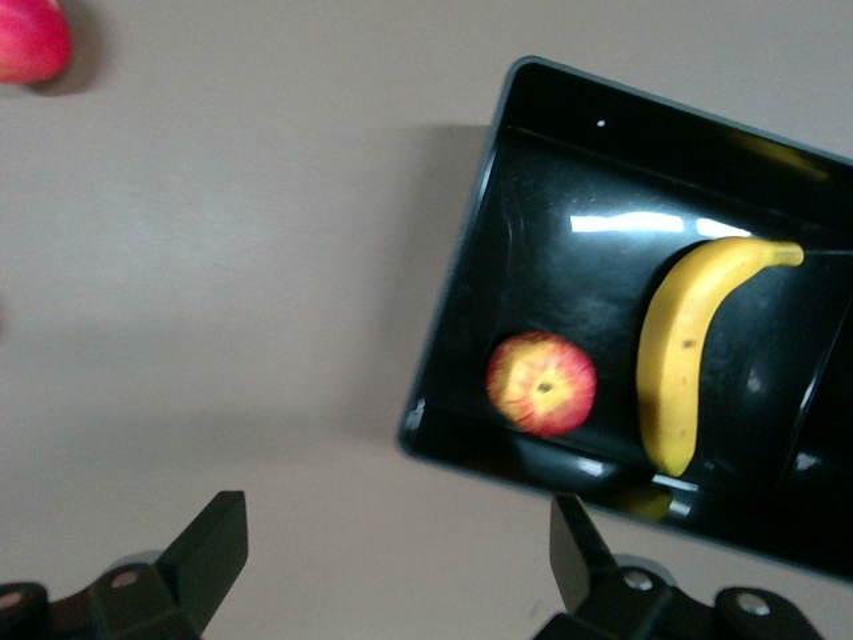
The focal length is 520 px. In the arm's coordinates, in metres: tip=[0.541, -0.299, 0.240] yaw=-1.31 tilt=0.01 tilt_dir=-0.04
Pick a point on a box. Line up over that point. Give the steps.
Box: pixel (460, 307)
Spot straight below the gripper: (413, 409)
Error right in the picture ≈ 0.034 m
Error up in the picture ≈ 0.056 m
Picture right, in the arm's axes = (cos(yaw), sin(yaw)) = (cos(-1.31), sin(-1.31)) = (0.258, -0.966)
Picture up, in the arm's axes = (-sin(yaw), cos(yaw)) = (0.966, 0.258)
Move = error right × picture right + error up × picture up = 0.034 × (0.258, -0.966) + 0.056 × (0.966, 0.258) = (0.063, -0.018) m
New position = tip + move = (0.541, -0.299) + (0.063, -0.018) = (0.604, -0.317) m
Distance to move = √(0.063² + (-0.018)²) = 0.066 m
Lined up already (within 0.02 m)? 0.066 ≥ 0.02, so no
